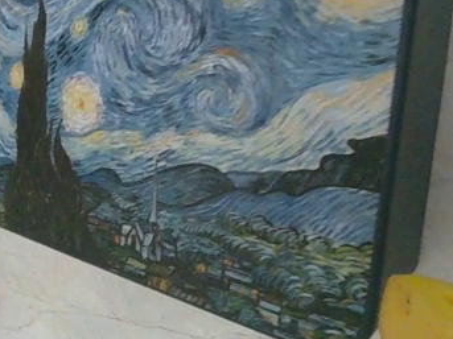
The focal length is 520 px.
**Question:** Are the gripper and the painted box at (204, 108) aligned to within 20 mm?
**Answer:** Yep.

